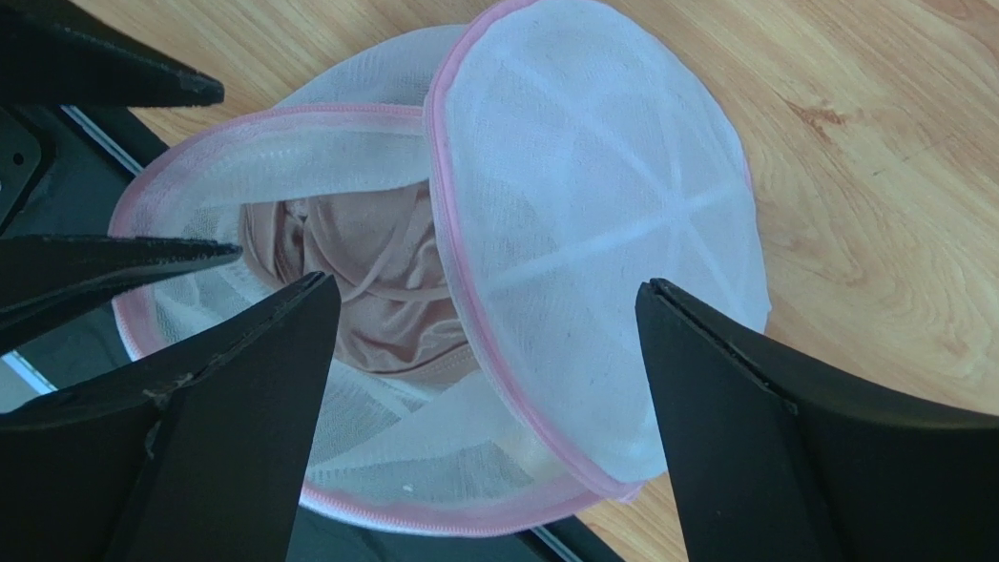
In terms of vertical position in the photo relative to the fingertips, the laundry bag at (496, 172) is further up.
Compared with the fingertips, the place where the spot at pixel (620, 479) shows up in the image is lower.
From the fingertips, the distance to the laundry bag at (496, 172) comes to 3.3 centimeters.
